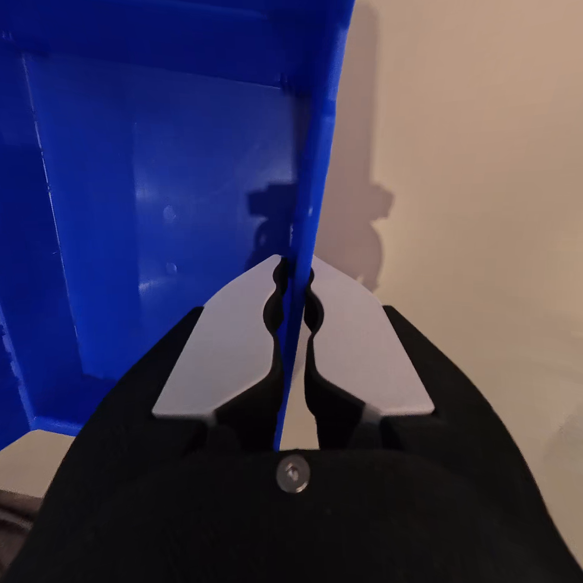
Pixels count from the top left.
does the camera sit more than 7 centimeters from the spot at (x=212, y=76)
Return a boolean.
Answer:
true
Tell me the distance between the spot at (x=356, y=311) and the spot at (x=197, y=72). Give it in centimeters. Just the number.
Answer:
16.9
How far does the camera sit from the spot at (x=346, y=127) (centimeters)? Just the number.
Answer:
17.1
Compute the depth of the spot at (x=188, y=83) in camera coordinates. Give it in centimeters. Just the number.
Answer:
16.6
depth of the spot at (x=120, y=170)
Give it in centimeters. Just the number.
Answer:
19.3
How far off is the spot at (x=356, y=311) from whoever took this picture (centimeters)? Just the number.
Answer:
9.4
